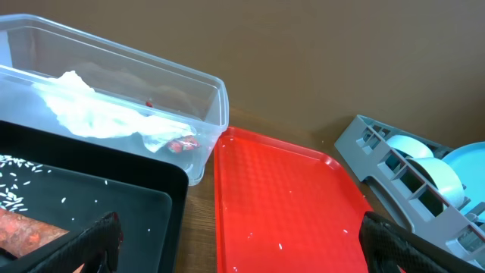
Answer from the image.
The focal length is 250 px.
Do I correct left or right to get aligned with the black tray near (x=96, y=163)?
left
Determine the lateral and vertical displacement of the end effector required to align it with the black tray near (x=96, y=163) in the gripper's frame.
left by 17.3 centimeters; down by 8.3 centimeters
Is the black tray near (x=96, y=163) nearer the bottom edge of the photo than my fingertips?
no
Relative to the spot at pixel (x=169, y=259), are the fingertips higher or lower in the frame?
higher
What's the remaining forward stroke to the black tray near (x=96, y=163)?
17.6 centimeters
